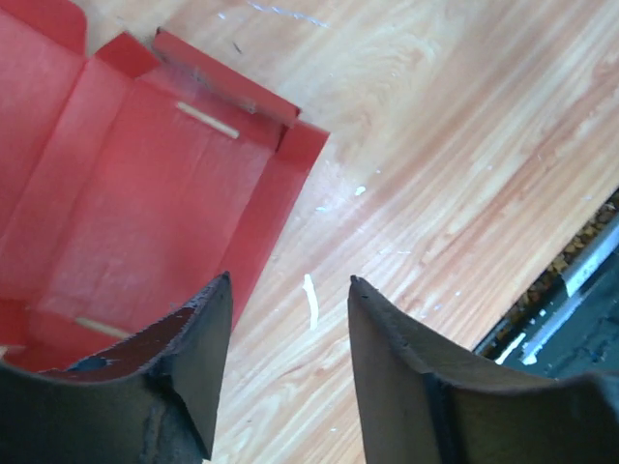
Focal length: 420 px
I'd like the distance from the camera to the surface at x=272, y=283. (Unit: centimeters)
~23.9 cm.
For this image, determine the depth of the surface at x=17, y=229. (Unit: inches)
~7.7 in.
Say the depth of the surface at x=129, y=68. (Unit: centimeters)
~20.2 cm.
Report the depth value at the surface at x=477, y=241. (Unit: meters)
~0.277 m.
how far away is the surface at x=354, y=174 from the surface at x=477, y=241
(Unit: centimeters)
~9.8 cm.
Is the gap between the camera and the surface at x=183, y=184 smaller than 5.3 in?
No.
